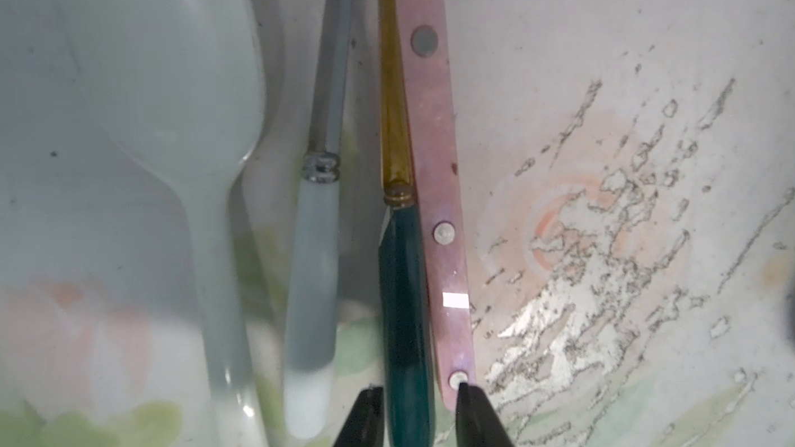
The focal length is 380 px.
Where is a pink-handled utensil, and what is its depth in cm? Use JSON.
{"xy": [435, 167], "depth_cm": 9.7}
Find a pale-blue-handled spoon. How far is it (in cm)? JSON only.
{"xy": [312, 284], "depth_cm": 9.8}
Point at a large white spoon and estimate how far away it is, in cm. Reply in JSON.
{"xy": [155, 51], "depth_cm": 8.0}
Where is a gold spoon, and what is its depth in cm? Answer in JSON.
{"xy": [405, 344], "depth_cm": 10.5}
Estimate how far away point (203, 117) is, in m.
0.086
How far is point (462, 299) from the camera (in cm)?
10.8
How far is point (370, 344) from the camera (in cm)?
11.7
